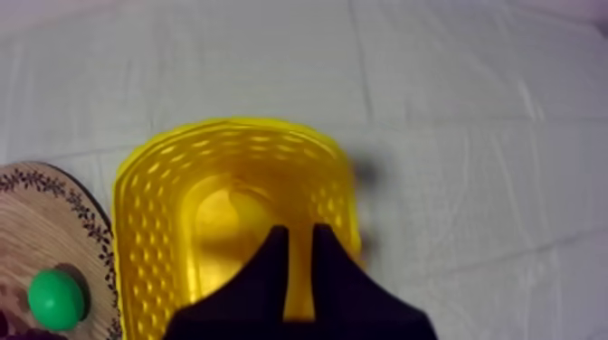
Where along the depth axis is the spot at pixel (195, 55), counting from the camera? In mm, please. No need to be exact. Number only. 371
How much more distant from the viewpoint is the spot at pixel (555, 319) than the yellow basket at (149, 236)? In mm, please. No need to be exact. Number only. 79
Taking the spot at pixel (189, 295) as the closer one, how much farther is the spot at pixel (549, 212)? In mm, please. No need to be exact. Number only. 73
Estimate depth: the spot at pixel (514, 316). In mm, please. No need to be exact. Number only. 354
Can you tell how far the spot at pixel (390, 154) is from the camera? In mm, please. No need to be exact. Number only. 375
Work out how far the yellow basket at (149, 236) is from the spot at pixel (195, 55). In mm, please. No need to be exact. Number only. 210
